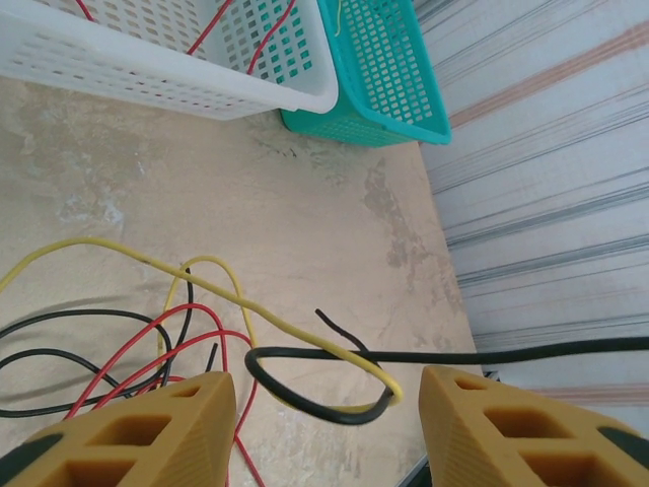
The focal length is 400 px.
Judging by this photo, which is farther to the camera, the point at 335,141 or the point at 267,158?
the point at 335,141

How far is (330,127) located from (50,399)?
1.104 feet

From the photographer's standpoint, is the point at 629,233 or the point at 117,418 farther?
the point at 629,233

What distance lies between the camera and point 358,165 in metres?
0.542

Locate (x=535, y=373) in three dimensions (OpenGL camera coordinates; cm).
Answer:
(38.0, -23.4, -69.1)

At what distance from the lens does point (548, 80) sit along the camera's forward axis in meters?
0.658

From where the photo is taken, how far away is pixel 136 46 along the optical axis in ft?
0.623

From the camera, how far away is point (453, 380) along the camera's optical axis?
0.081m

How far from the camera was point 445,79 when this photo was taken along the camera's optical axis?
2.504 ft

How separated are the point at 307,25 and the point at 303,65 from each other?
3.4 cm

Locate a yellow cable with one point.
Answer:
(208, 281)

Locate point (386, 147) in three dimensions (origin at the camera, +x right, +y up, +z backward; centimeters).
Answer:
(10.5, 14.7, -62.5)

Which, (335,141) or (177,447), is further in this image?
(335,141)

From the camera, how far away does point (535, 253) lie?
26.83 inches

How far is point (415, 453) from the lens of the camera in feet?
1.522

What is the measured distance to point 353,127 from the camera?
16.98 inches

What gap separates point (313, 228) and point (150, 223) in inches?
7.28

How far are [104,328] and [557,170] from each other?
27.33 inches
